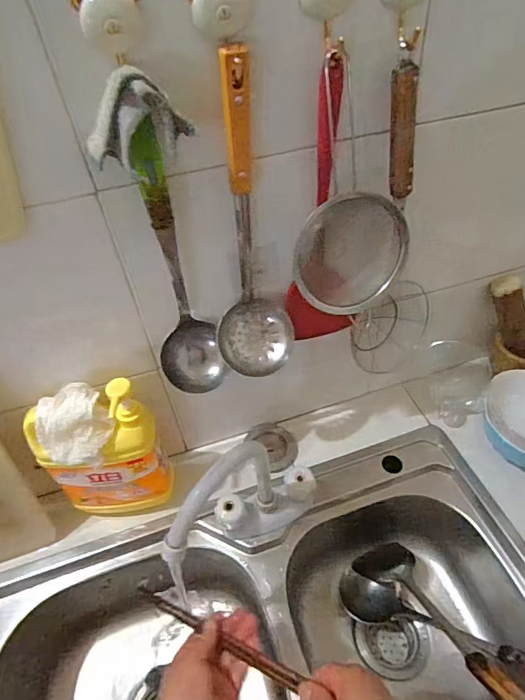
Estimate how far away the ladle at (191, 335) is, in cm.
47.6
